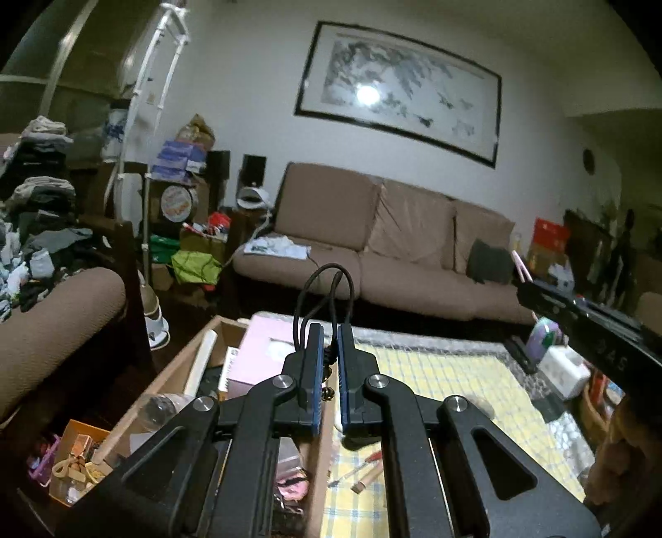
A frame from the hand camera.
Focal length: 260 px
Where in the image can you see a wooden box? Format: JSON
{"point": [186, 364]}
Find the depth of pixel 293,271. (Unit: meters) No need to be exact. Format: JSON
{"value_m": 1.1}
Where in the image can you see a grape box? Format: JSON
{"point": null}
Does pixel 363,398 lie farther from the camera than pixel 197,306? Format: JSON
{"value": false}
